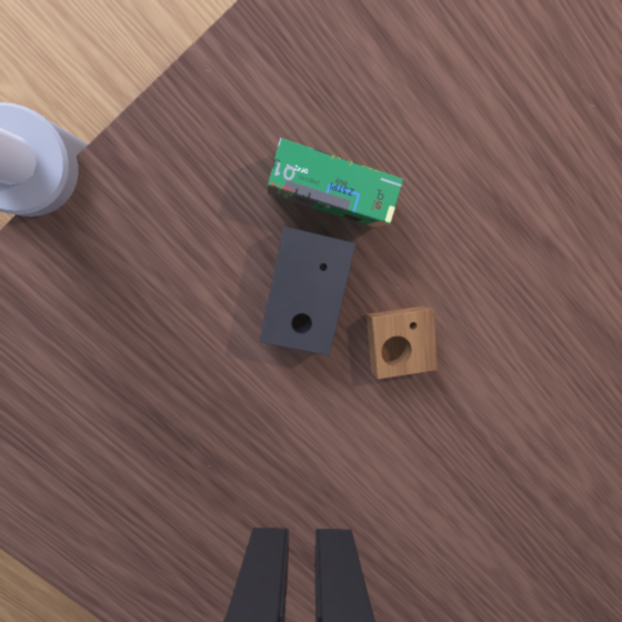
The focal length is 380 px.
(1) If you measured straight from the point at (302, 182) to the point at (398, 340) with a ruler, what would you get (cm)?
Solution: About 19 cm
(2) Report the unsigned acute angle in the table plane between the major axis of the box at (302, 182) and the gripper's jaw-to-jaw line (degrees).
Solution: About 15 deg
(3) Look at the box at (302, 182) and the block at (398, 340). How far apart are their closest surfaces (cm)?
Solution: About 9 cm
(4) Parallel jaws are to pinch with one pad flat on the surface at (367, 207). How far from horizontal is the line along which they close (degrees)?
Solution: About 90 deg
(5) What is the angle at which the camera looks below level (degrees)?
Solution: About 79 deg
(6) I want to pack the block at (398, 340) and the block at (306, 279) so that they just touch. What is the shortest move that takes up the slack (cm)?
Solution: About 4 cm
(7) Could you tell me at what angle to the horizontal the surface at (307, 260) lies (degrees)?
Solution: About 0 deg
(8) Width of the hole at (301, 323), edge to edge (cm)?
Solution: About 2 cm
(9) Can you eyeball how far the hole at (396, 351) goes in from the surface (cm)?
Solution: About 2 cm
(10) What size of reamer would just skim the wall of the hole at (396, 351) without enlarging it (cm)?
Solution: About 3 cm
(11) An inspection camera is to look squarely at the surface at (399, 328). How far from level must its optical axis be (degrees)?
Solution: About 90 deg
